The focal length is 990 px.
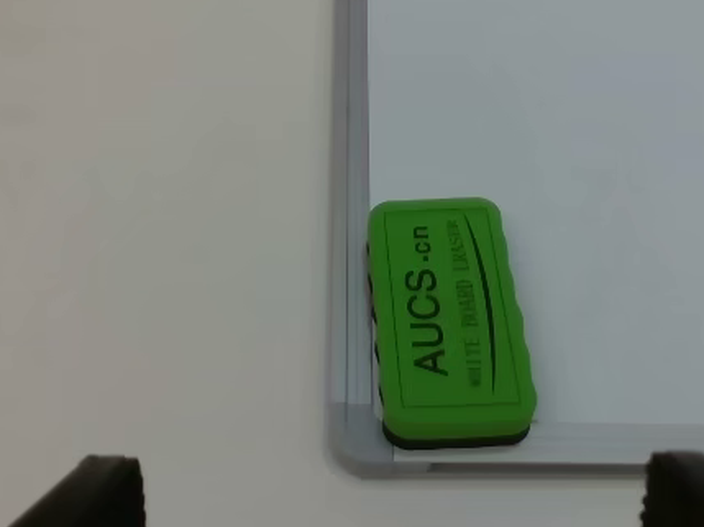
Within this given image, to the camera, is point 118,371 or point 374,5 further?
point 374,5

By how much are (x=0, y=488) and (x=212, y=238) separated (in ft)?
0.457

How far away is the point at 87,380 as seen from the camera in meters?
0.417

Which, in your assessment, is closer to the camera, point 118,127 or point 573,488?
point 573,488

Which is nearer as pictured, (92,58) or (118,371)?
(118,371)

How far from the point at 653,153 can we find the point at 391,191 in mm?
134

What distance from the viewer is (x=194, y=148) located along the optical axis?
0.491 metres

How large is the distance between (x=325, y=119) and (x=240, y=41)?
7.3 centimetres

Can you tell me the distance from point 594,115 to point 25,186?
28.3cm

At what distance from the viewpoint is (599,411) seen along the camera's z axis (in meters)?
0.407

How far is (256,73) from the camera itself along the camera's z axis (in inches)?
20.57

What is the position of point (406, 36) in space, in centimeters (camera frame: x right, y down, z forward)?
(2.9, -12.3, 53.9)

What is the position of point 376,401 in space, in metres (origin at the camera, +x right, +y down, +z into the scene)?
(0.010, 0.056, 0.404)

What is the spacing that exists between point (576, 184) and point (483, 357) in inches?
5.11

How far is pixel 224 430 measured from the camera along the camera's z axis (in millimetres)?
404

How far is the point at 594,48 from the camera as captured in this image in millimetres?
535

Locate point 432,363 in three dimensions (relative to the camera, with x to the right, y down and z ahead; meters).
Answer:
(0.031, 0.039, 0.388)

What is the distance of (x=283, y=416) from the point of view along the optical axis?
40.8cm

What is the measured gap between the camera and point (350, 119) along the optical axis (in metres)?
0.504

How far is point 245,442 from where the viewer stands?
0.401m

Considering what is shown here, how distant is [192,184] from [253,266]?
5.7cm
